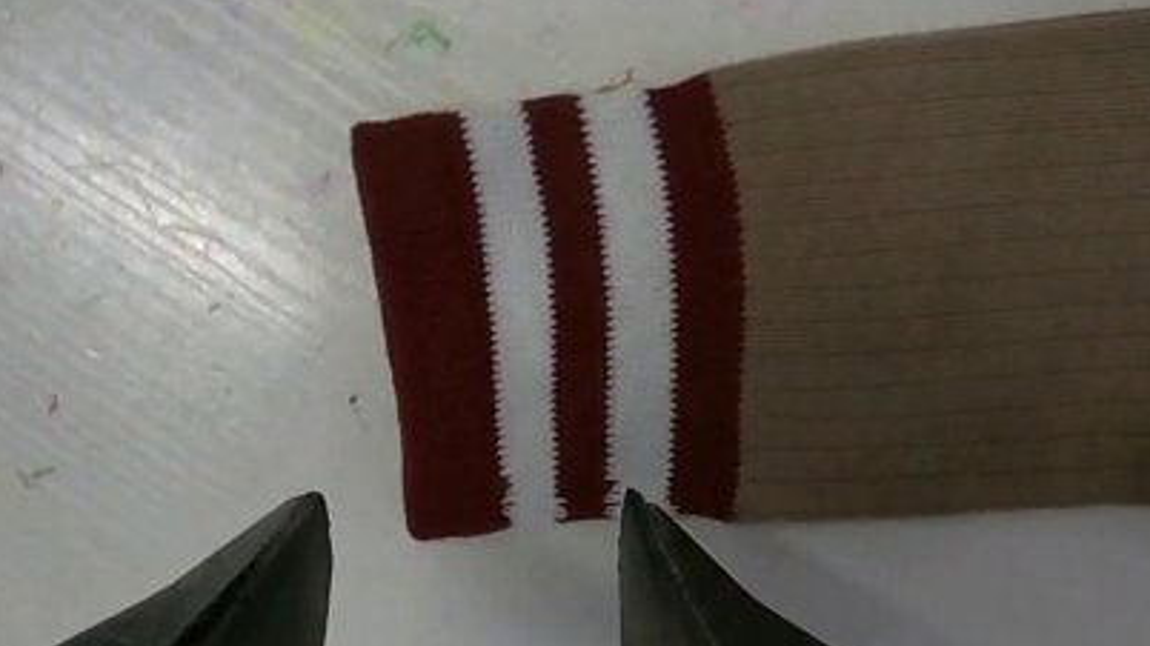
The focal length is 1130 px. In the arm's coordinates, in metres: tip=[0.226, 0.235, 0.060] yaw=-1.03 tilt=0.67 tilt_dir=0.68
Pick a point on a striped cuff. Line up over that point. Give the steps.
Striped cuff: pixel (553, 235)
Spot straight below the gripper: (511, 437)
Gap right in the picture ≈ 0.007 m
Gap up in the picture ≈ 0.035 m
Picture right, in the arm's axes = (cos(yaw), sin(yaw)) = (cos(-1.03), sin(-1.03)) = (0.515, -0.857)
Picture up, in the arm's axes = (-sin(yaw), cos(yaw)) = (0.857, 0.515)
Move = gap right × picture right + gap up × picture up = 0.007 × (0.515, -0.857) + 0.035 × (0.857, 0.515) = (0.034, 0.012) m
Goal = tip + move = (0.226, 0.235) + (0.034, 0.012) = (0.260, 0.247) m
Distance to move = √(0.034² + 0.012²) = 0.036 m
Lined up before moving (within 0.02 m)? 0.036 ≥ 0.02, so no
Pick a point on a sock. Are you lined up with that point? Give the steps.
Sock: pixel (1068, 258)
Spot straight below the gripper: (511, 437)
Gap right in the picture ≈ 0.090 m
Gap up in the picture ≈ 0.033 m
Picture right, in the arm's axes = (cos(yaw), sin(yaw)) = (cos(-1.03), sin(-1.03)) = (0.515, -0.857)
Picture up, in the arm's axes = (-sin(yaw), cos(yaw)) = (0.857, 0.515)
Move = gap right × picture right + gap up × picture up = 0.090 × (0.515, -0.857) + 0.033 × (0.857, 0.515) = (0.075, -0.060) m
Goal = tip + move = (0.226, 0.235) + (0.075, -0.060) = (0.301, 0.175) m
Distance to move = √(0.075² + (-0.060)²) = 0.096 m
Lined up (within 0.02 m)? 0.096 ≥ 0.02, so no
